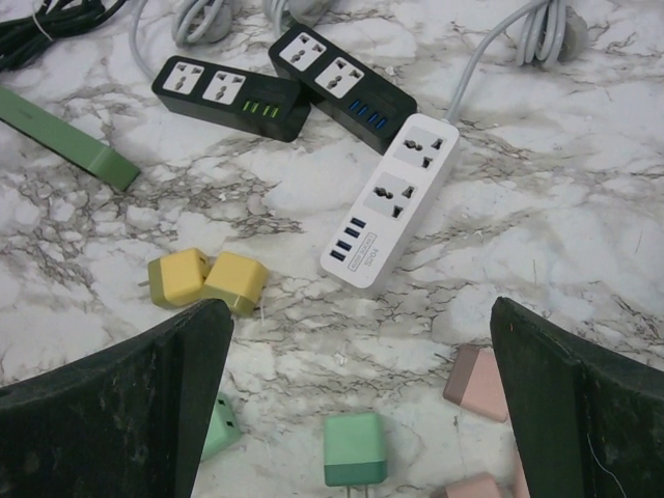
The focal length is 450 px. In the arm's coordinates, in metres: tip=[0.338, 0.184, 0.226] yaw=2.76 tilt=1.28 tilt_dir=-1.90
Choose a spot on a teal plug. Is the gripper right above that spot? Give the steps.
Teal plug: pixel (354, 443)
Going straight down, the gripper lands at: (413, 384)
Offset right in the picture ≈ -0.040 m
Offset up in the picture ≈ -0.041 m
Picture right, in the arm's axes = (cos(yaw), sin(yaw)) = (cos(2.76), sin(2.76)) = (-0.928, 0.372)
Picture up, in the arm's axes = (-sin(yaw), cos(yaw)) = (-0.372, -0.928)
Move = offset right × picture right + offset up × picture up = -0.040 × (-0.928, 0.372) + (-0.041) × (-0.372, -0.928) = (0.052, 0.023) m
Goal = tip + move = (0.338, 0.184) + (0.052, 0.023) = (0.390, 0.207) m
Length of the move = √(0.052² + 0.023²) = 0.057 m
Lined up (within 0.02 m)? 0.057 ≥ 0.02, so no
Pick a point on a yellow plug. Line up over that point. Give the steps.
Yellow plug: pixel (238, 274)
Going straight down, the gripper lands at: (413, 384)
Offset right in the picture ≈ -0.137 m
Offset up in the picture ≈ 0.086 m
Picture right, in the arm's axes = (cos(yaw), sin(yaw)) = (cos(2.76), sin(2.76)) = (-0.928, 0.372)
Picture up, in the arm's axes = (-sin(yaw), cos(yaw)) = (-0.372, -0.928)
Move = offset right × picture right + offset up × picture up = -0.137 × (-0.928, 0.372) + 0.086 × (-0.372, -0.928) = (0.095, -0.131) m
Goal = tip + move = (0.338, 0.184) + (0.095, -0.131) = (0.433, 0.053) m
Length of the move = √(0.095² + (-0.131)²) = 0.162 m
Lined up to begin with (within 0.02 m)? 0.162 ≥ 0.02, so no
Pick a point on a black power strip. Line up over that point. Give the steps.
Black power strip: pixel (348, 90)
Going straight down, the gripper lands at: (413, 384)
Offset right in the picture ≈ -0.045 m
Offset up in the picture ≈ 0.250 m
Picture right, in the arm's axes = (cos(yaw), sin(yaw)) = (cos(2.76), sin(2.76)) = (-0.928, 0.372)
Picture up, in the arm's axes = (-sin(yaw), cos(yaw)) = (-0.372, -0.928)
Move = offset right × picture right + offset up × picture up = -0.045 × (-0.928, 0.372) + 0.250 × (-0.372, -0.928) = (-0.051, -0.249) m
Goal = tip + move = (0.338, 0.184) + (-0.051, -0.249) = (0.287, -0.065) m
Length of the move = √((-0.051)² + (-0.249)²) = 0.254 m
Lined up to begin with (within 0.02 m)? 0.254 ≥ 0.02, so no
